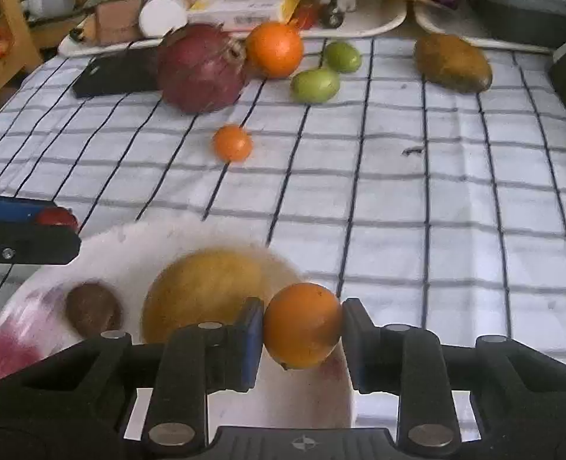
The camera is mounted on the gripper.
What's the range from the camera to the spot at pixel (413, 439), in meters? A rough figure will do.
0.06
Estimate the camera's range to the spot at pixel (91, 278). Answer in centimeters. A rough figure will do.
24
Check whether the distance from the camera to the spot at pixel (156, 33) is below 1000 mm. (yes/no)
Yes.
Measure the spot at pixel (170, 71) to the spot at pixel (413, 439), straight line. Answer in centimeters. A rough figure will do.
32
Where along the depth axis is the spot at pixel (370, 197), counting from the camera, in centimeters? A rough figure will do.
28
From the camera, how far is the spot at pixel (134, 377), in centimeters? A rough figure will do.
9
